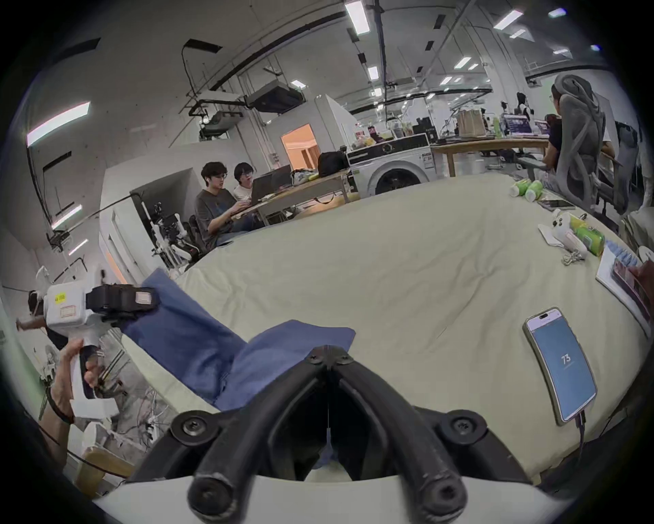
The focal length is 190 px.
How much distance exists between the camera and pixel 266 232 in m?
1.110

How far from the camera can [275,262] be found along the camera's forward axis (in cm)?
62.8

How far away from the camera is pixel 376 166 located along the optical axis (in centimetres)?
119.4

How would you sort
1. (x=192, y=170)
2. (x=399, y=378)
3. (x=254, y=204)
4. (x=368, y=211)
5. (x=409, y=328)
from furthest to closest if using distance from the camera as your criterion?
(x=192, y=170), (x=254, y=204), (x=368, y=211), (x=409, y=328), (x=399, y=378)

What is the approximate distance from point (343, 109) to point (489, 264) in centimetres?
790.6

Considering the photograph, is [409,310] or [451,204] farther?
[451,204]

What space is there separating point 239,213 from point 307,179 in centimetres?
60.2

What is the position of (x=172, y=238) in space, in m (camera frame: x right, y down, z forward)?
(-2.556, -0.389, 2.527)

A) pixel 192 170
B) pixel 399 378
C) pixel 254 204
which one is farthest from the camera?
pixel 192 170

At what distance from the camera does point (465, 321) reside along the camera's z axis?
8.25 inches

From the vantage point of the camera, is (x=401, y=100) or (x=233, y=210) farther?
(x=401, y=100)

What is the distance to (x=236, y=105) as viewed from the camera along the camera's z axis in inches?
153.32

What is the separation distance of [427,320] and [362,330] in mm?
96

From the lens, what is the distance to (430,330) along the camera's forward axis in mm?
225

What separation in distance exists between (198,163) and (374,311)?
18.973 ft

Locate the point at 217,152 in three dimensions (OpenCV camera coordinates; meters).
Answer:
(-3.239, -3.230, 4.539)

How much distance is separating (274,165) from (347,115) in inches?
135.27

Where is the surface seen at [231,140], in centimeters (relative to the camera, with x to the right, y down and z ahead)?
(-309.1, -393.9, 496.1)

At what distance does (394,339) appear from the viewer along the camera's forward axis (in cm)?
23.7

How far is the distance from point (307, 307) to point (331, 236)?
34.6cm

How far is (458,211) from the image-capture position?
48.1 cm

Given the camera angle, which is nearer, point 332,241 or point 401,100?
point 332,241

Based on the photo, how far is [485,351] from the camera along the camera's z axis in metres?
0.161
